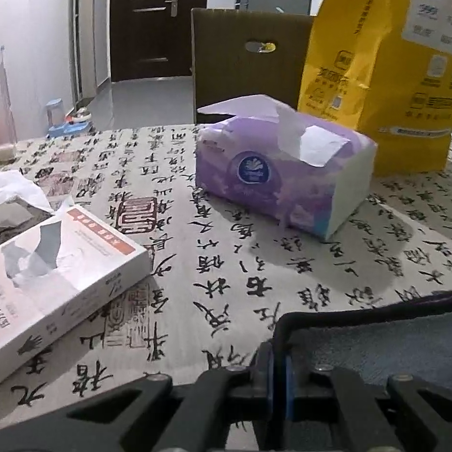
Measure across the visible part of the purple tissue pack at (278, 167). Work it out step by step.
Actual size ≈ 8.7 cm
Edges: (261, 212), (300, 112)
Apparent size = sqrt((300 - 261)^2 + (212 - 112)^2) = 107 px
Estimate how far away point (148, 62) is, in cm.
355.7
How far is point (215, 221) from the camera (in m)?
0.287
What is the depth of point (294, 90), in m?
0.983
